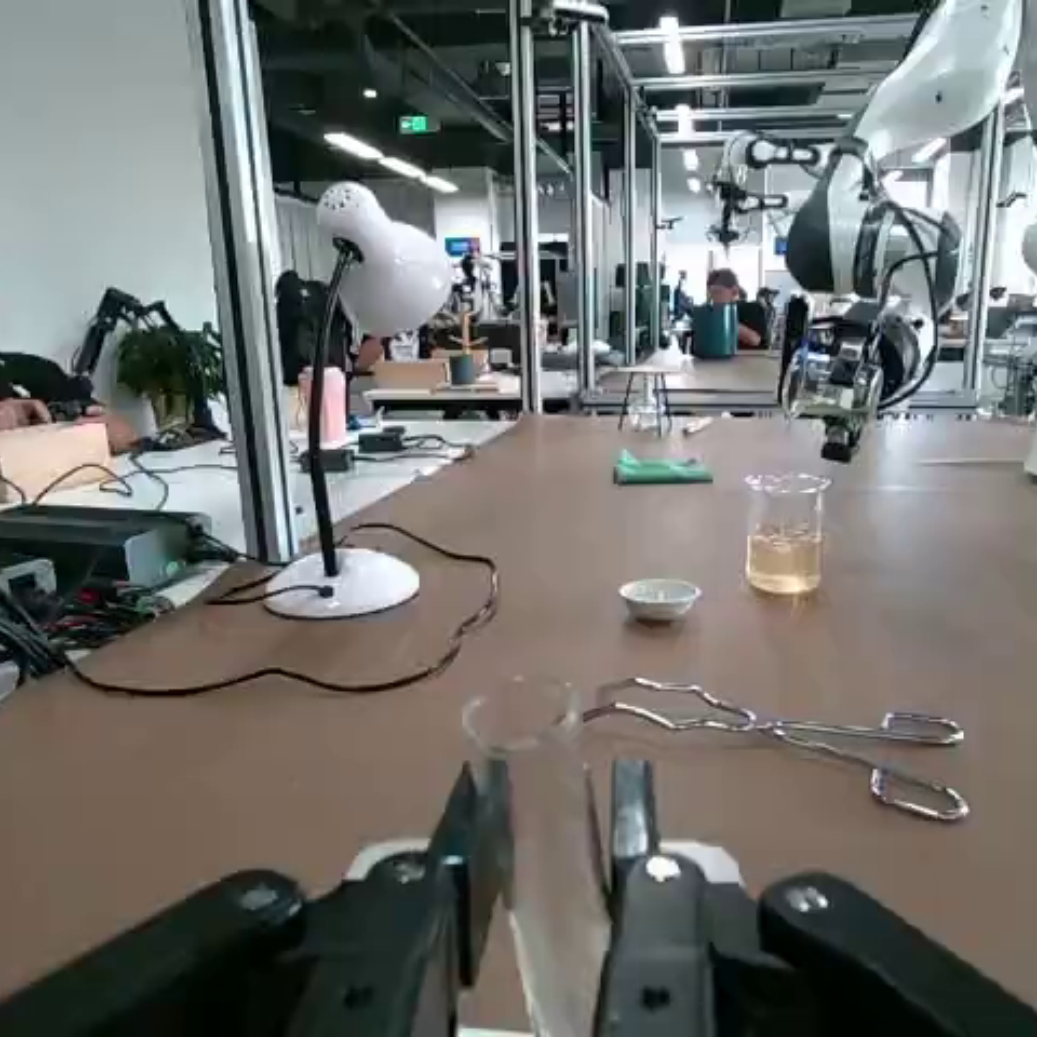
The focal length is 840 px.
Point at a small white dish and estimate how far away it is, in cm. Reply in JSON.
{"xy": [651, 599], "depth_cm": 69.4}
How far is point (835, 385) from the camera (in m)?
0.769
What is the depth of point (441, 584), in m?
0.805
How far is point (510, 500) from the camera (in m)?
1.163
